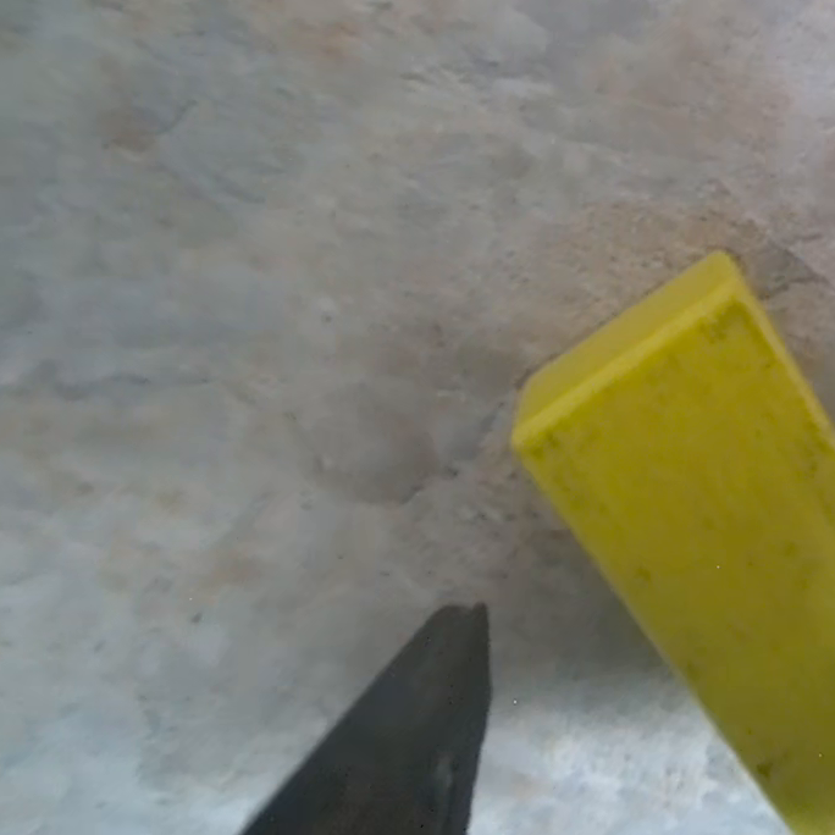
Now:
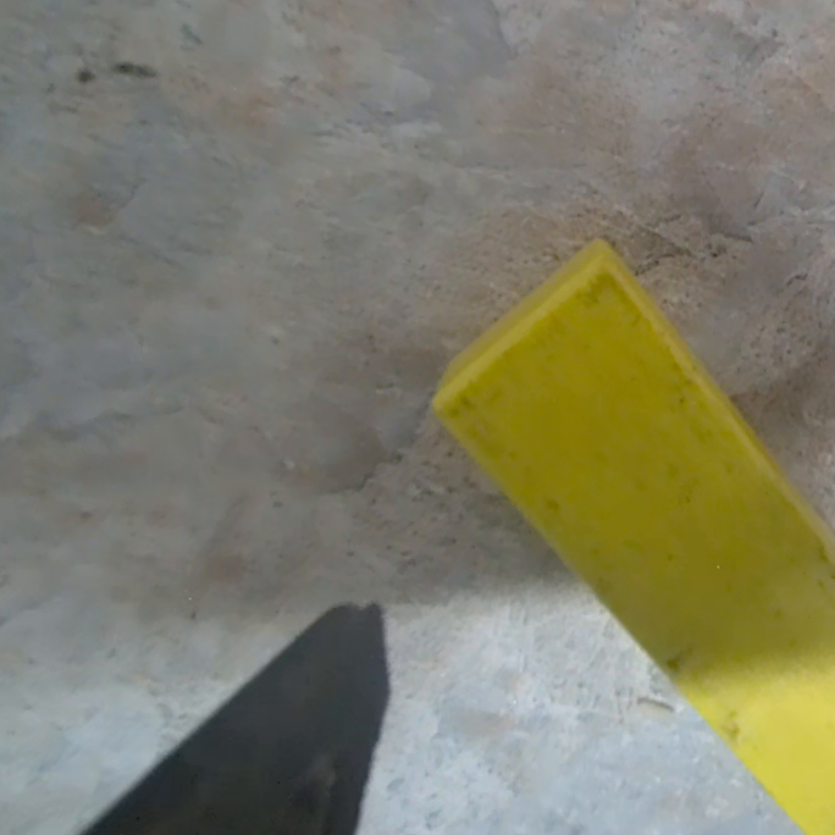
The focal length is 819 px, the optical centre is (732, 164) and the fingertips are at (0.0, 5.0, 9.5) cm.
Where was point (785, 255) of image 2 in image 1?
out of view
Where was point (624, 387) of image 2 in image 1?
[745, 443]
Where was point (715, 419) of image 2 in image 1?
out of view
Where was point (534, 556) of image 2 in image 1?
[595, 605]
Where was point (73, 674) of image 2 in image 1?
[53, 664]
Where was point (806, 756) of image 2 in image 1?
out of view
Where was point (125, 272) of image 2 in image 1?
[159, 211]
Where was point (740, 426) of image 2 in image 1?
out of view
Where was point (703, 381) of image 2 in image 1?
out of view
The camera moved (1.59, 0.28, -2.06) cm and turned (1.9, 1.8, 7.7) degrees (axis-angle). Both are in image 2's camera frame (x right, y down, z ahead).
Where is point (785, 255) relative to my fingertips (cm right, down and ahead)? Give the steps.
Match in image 1: out of view, so can't triangulate
Depth ≈ 11.9 cm
Right of the camera = (x − centre x) × depth / focal length = (785 − 732) × 11.9 / 819 = 0.8 cm
Down from the camera = (y − centre y) × depth / focal length = (255 − 164) × 11.9 / 819 = 1.3 cm
Offset = (right, down, depth) − fingertips = (0.8, 1.3, 11.9) − (0.0, 5.0, 9.5) = (0.8, -3.7, 2.4) cm
Between the fingers? no
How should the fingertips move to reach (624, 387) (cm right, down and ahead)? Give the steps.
Match in image 1: (745, 443)
Lens distortion: small
Corrected for the turn = (745, 443) rotated by (-1.9, -1.8, -7.7) degrees = (759, 471)
Parallax in x = 759 − 624 = 135 px
Pixels from centre = 759 − 732 = 27 px
Depth = (focal length × move right − pixels from centre × move ahead) / parallax = (819 × 1.59 − 27 × (-2.06)) / 135 = (1302.21 − (-55.62)) / 135 = 1357.83 / 135 = 10.1 cm
Right of the camera ≈ -1.3 cm
Down from the camera ≈ 2.6 cm
Offset = (right, down, depth) − fingertips = (-1.3, 2.6, 10.1) − (0.0, 5.0, 9.5) = (-1.3, -2.4, 0.6) cm
Between the fingers? no
